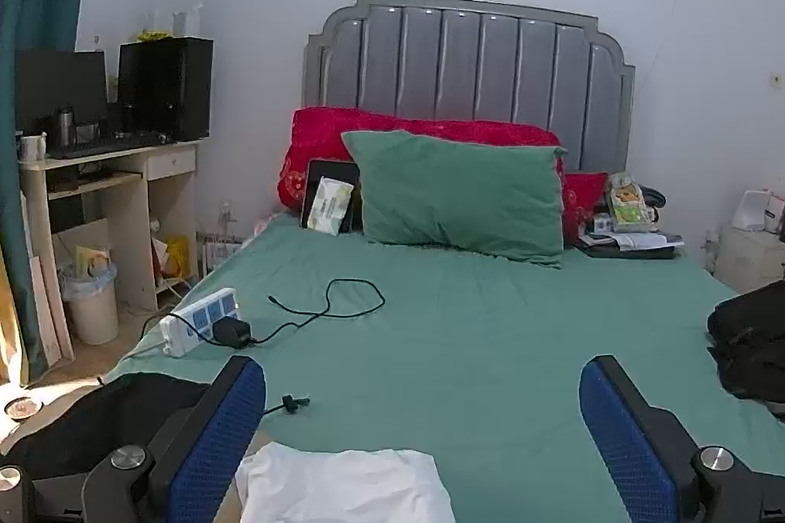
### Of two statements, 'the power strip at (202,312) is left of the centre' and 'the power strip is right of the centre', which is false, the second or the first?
the second

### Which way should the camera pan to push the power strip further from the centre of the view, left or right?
right

